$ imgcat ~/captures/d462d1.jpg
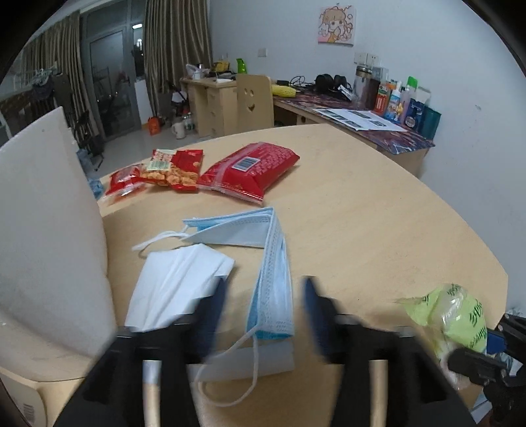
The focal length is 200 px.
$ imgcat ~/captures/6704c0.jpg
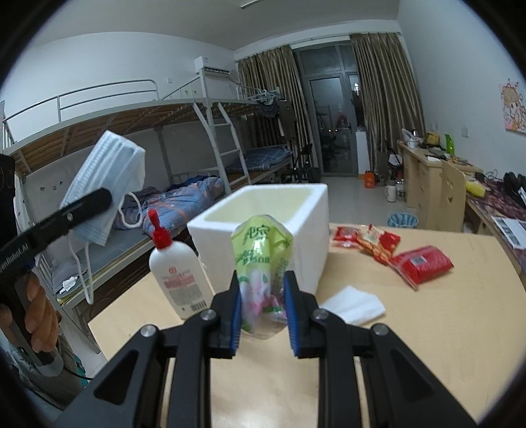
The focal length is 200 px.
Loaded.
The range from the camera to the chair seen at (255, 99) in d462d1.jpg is 737 millimetres.
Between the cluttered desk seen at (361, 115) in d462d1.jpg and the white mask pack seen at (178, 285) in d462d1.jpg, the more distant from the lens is the cluttered desk.
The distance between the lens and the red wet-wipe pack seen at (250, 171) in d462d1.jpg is 220 millimetres.
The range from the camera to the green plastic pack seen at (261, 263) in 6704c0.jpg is 109 millimetres.
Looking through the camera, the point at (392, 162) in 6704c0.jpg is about 2350 millimetres away.
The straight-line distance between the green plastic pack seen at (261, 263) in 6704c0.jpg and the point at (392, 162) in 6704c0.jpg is 3044 millimetres.
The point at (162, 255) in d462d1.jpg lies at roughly 167 millimetres from the camera.
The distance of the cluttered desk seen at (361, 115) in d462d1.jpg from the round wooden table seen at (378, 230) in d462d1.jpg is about 637 millimetres.
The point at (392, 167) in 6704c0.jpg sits 2376 millimetres from the camera.
